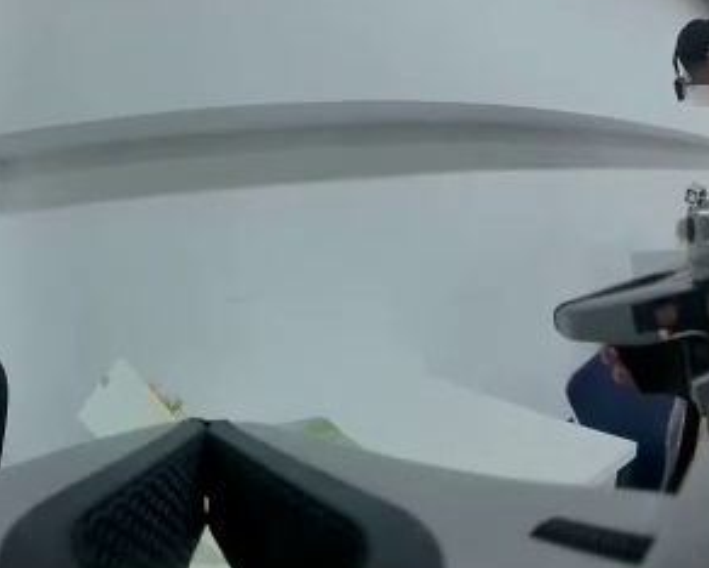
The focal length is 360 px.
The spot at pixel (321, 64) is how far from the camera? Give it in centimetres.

Approx. 80.8 cm

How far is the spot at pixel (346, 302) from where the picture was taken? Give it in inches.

Approx. 39.4 in

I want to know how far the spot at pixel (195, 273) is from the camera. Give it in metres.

Approx. 0.824 m

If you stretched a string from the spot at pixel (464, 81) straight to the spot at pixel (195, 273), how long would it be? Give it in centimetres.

Approx. 89.7 cm

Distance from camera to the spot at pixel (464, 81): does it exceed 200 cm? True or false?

False

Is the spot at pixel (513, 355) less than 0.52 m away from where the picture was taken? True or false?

False

